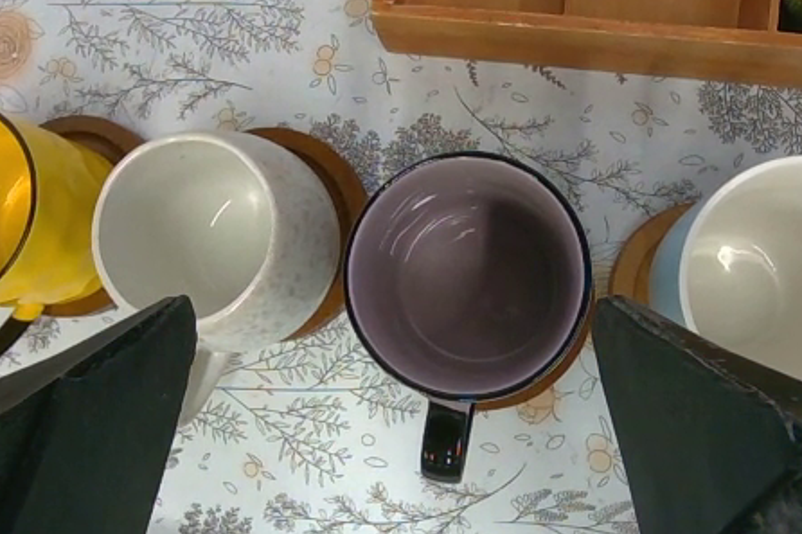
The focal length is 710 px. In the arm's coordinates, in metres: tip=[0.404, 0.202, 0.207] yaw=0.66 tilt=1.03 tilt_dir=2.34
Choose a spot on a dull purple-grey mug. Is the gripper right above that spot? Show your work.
Dull purple-grey mug: pixel (468, 275)
Spot straight below the gripper: (468, 324)
Gap right in the picture: about 0.000 m
Gap up in the picture: about 0.023 m
Picture right, in the arm's axes = (cos(yaw), sin(yaw)) = (cos(0.66), sin(0.66)) = (0.790, 0.613)
Picture up, in the arm's axes = (-sin(yaw), cos(yaw)) = (-0.613, 0.790)
Move = gap right * picture right + gap up * picture up = 0.000 * (0.790, 0.613) + 0.023 * (-0.613, 0.790) = (-0.014, 0.018) m
Goal = tip + move = (0.404, 0.202) + (-0.014, 0.018) = (0.390, 0.220) m
Length of the move = sqrt((-0.014)^2 + 0.018^2) = 0.023 m
Lined up (within 0.02 m)? 0.023 >= 0.02, so no
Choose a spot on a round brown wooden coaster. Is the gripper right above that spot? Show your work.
Round brown wooden coaster: pixel (99, 135)
Spot straight below the gripper: (468, 324)
Gap right in the picture: about -0.194 m
Gap up in the picture: about 0.100 m
Picture right, in the arm's axes = (cos(yaw), sin(yaw)) = (cos(0.66), sin(0.66)) = (0.790, 0.613)
Picture up, in the arm's axes = (-sin(yaw), cos(yaw)) = (-0.613, 0.790)
Move = gap right * picture right + gap up * picture up = -0.194 * (0.790, 0.613) + 0.100 * (-0.613, 0.790) = (-0.215, -0.040) m
Goal = tip + move = (0.404, 0.202) + (-0.215, -0.040) = (0.189, 0.162) m
Length of the move = sqrt((-0.215)^2 + (-0.040)^2) = 0.219 m
Lined up (within 0.02 m)? 0.219 >= 0.02, so no
